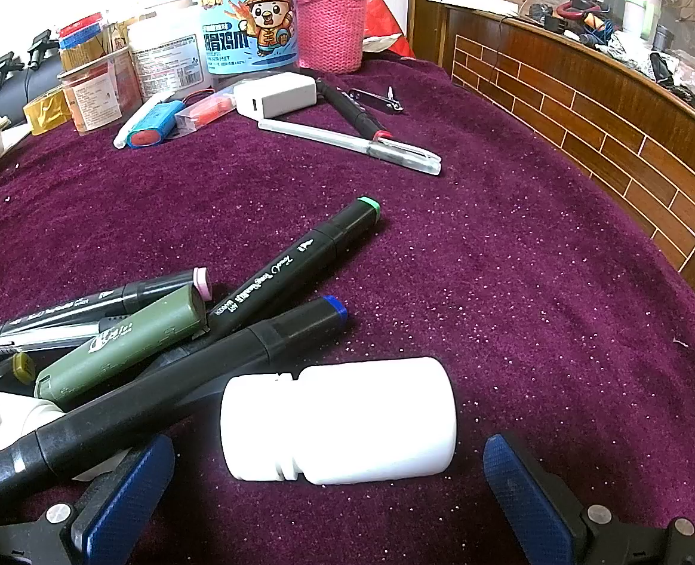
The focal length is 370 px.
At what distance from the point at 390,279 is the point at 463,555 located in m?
0.109

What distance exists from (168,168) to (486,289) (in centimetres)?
21.2

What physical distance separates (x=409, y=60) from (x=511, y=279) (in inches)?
12.31

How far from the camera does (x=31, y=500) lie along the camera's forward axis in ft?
0.253

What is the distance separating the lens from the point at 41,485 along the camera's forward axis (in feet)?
0.207

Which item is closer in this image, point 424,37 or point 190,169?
point 190,169

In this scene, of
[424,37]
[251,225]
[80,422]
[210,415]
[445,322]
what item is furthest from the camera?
[424,37]

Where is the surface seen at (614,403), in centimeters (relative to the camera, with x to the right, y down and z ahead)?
(11.0, 4.4, 11.4)

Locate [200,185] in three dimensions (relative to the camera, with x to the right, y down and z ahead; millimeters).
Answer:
(-88, -61, 206)

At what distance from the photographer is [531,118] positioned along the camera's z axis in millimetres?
783

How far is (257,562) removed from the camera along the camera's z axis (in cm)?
7.8

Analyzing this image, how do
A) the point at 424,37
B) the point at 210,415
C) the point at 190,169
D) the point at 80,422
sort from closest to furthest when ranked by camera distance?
the point at 80,422 → the point at 210,415 → the point at 190,169 → the point at 424,37

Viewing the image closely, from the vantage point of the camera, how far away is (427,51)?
47.29 inches

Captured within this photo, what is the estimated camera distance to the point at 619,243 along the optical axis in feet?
0.506

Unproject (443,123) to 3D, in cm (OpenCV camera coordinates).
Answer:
(7.5, -12.5, 26.0)

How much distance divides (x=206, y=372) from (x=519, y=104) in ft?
3.283

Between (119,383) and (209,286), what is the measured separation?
0.173ft

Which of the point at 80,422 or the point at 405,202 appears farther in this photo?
the point at 405,202

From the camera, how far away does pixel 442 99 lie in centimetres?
26.8

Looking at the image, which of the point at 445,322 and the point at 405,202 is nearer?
the point at 445,322

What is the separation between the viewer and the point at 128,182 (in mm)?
216

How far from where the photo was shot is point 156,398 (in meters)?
0.087

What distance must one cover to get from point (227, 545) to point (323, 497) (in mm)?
33
